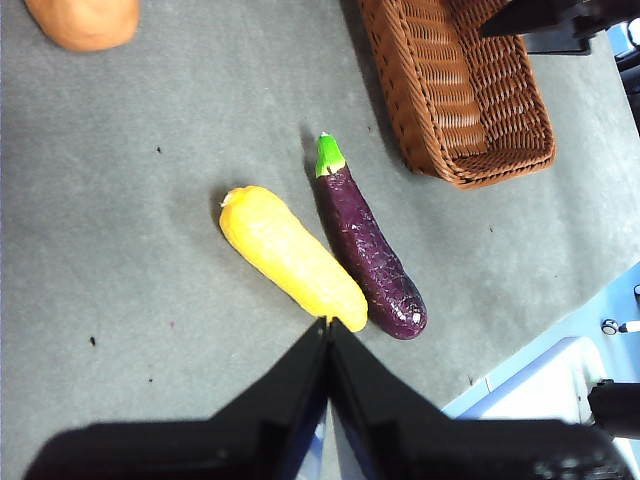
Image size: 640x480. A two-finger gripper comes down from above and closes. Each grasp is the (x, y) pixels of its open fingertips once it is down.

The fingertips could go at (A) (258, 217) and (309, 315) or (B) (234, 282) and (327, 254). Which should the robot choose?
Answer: B

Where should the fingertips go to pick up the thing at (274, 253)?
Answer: [[259, 311], [316, 233]]

